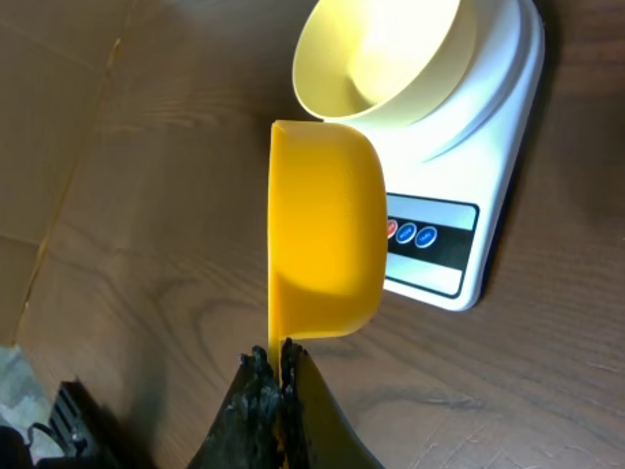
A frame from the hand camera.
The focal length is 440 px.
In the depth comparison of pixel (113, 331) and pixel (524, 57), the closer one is pixel (524, 57).
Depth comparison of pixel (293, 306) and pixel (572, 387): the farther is pixel (572, 387).
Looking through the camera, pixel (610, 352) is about 22.2 cm away.
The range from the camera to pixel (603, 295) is 23.0 cm.
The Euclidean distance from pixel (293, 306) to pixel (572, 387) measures 19.0 cm.
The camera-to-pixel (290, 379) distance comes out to 8.0 cm.
